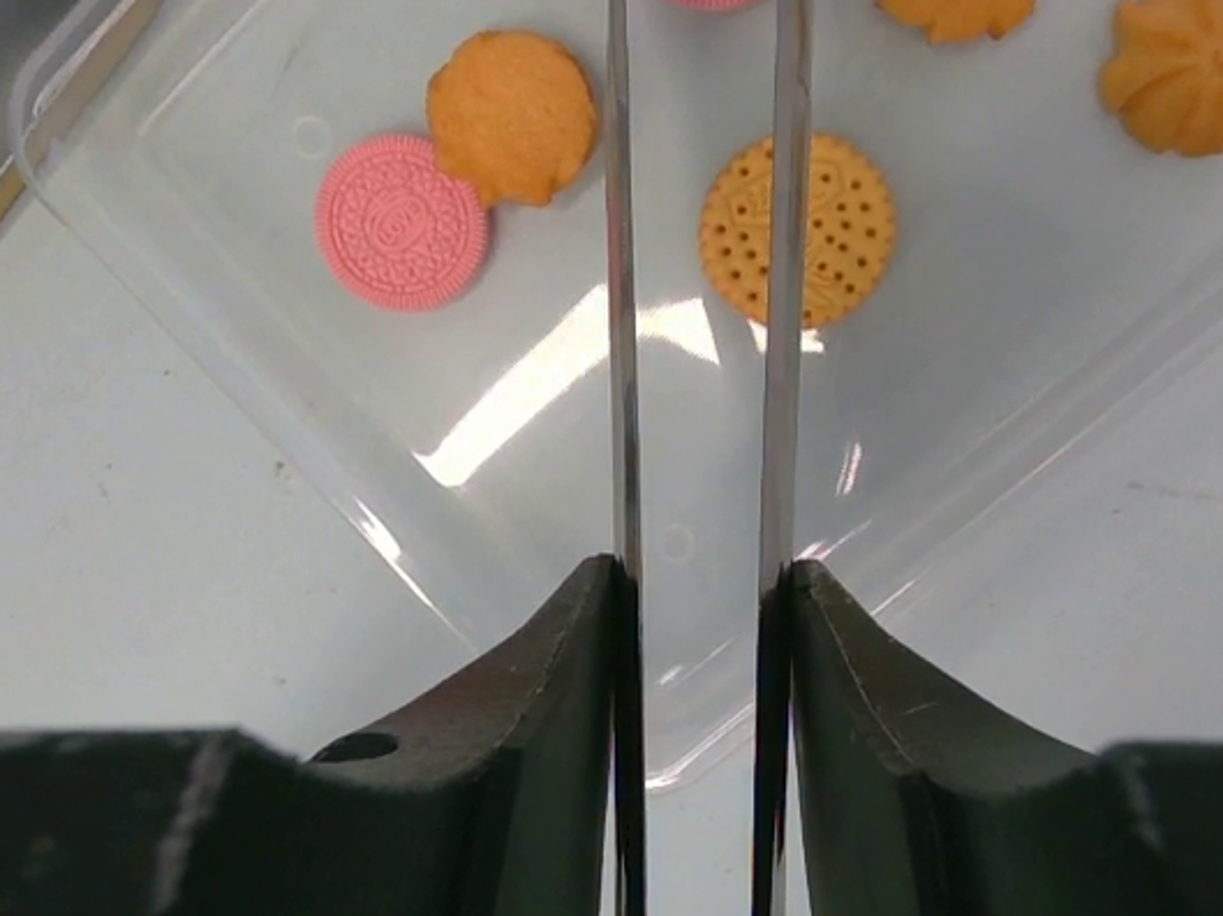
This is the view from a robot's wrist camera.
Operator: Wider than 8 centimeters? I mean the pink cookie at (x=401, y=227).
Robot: No
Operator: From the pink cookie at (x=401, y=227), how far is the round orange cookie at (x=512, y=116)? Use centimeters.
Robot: 4.1
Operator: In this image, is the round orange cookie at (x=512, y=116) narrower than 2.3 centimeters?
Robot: No
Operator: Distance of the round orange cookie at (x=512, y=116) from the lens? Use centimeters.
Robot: 21.6
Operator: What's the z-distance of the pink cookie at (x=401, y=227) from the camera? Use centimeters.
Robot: 23.0
